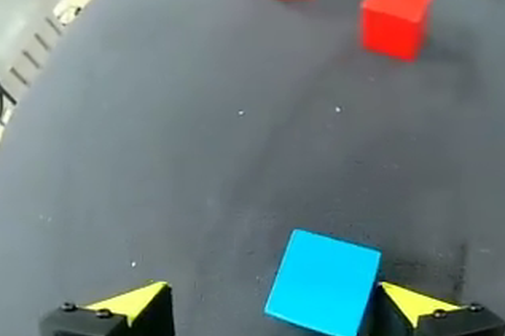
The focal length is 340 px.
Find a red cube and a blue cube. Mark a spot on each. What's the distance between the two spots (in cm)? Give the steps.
Red cube: at (395, 5), depth ≈ 14.6 cm
Blue cube: at (325, 279), depth ≈ 9.7 cm
Difference across the image ≈ 12.2 cm
Depth difference = 14.6 - 9.7 = 4.9 cm
Distance = √(difference across the image² + depth difference²) = √(12.2² + 4.9²) = 13.1 cm
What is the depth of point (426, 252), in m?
0.124
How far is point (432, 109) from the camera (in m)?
0.152
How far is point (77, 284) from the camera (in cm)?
14.5
